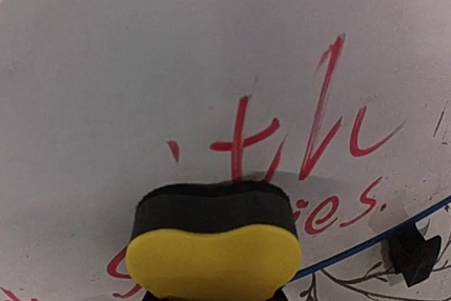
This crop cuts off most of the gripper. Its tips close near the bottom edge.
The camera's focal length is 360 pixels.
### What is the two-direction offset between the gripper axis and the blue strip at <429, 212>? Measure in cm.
The in-plane displacement from the gripper axis to the blue strip at <429, 212> amounts to 10.9 cm to the right and 2.6 cm down.

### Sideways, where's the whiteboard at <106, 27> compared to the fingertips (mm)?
The side offset from the fingertips to the whiteboard at <106, 27> works out to 19 mm to the left.

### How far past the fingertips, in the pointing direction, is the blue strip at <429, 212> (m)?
In the pointing direction, the distance still to close between the jaws and the blue strip at <429, 212> is 0.052 m.

